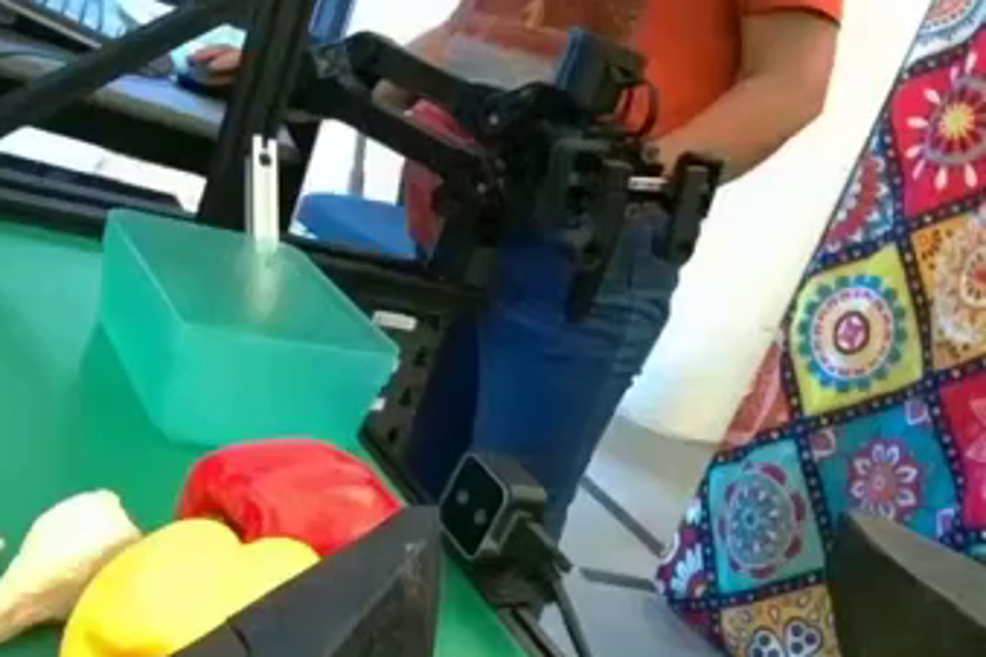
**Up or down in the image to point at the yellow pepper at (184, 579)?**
Down.

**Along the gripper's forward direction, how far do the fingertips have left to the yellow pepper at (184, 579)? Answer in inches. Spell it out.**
Six inches.

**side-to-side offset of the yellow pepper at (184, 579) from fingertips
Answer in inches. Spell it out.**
Five inches to the left.

